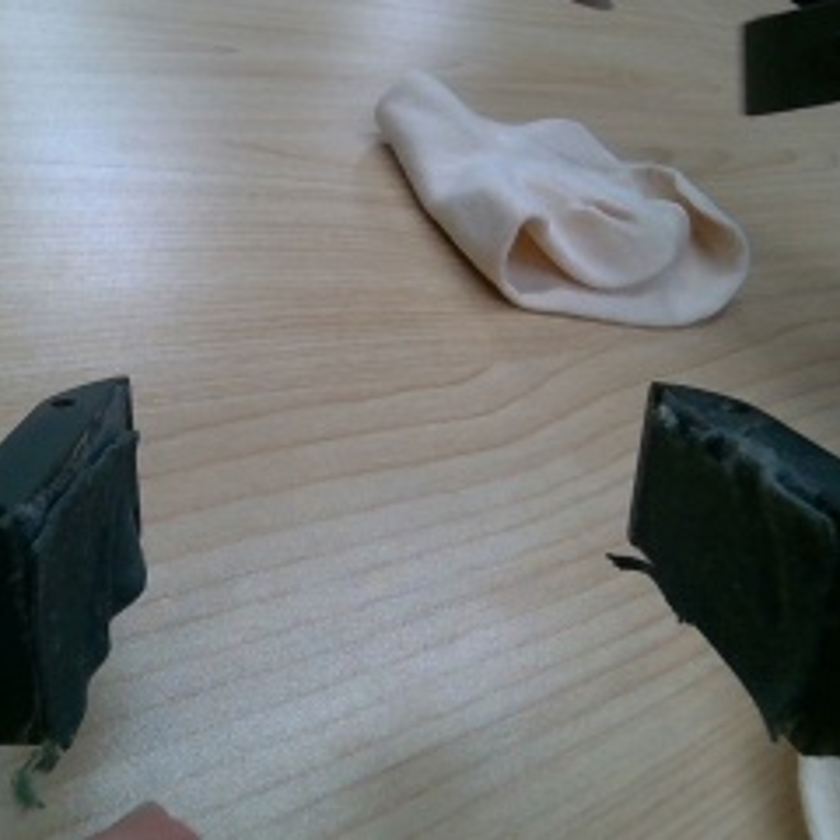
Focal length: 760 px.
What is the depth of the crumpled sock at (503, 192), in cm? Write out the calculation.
Real size ≈ 11.4 cm
Opposite edges: (382, 134), (725, 300)
Apparent size = √((725 − 382)² + (300 − 134)²) = 381 px
Depth = focal length × real size / apparent size = 760 × 11.4 / 381 = 22.7 cm
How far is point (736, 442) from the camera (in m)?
0.081
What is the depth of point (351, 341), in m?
0.175
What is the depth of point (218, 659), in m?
0.118
